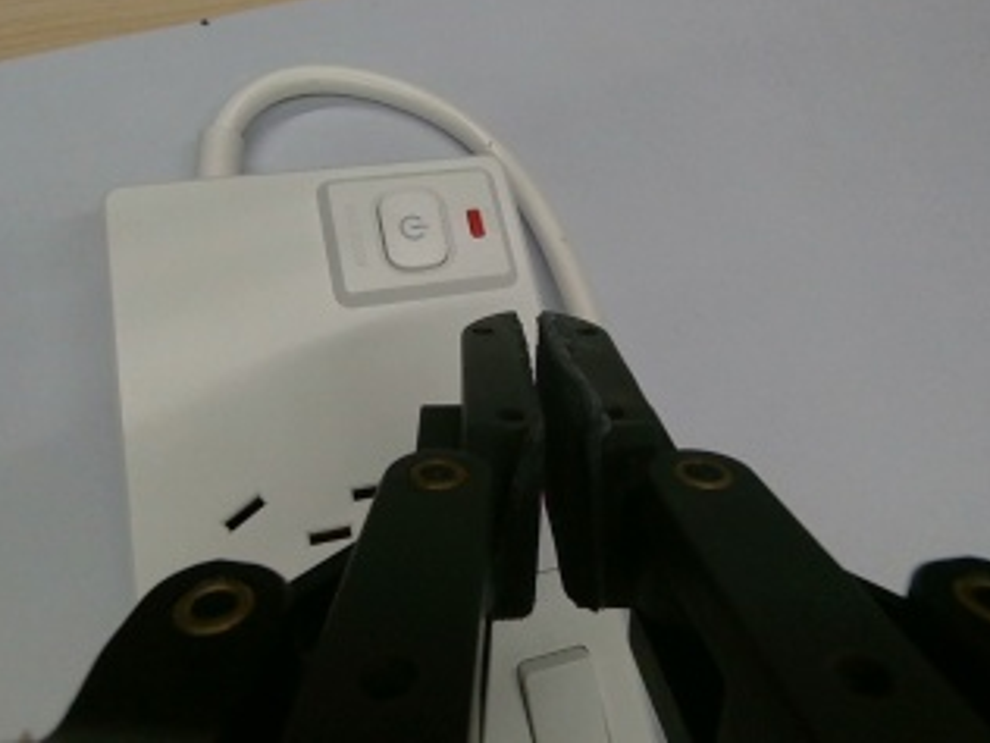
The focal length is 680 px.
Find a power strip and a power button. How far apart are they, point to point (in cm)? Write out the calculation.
Power strip: at (305, 280), depth ≈ 13.7 cm
Power button: at (411, 214), depth ≈ 14.4 cm
Difference in the image plane ≈ 2.6 cm
Depth difference = 14.4 - 13.7 = 0.7 cm
Total distance = √(difference in the image plane² + depth difference²) = √(2.6² + 0.7²) = 2.7 cm
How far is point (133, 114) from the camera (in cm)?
16.8
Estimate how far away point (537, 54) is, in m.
0.196
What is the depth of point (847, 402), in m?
0.180
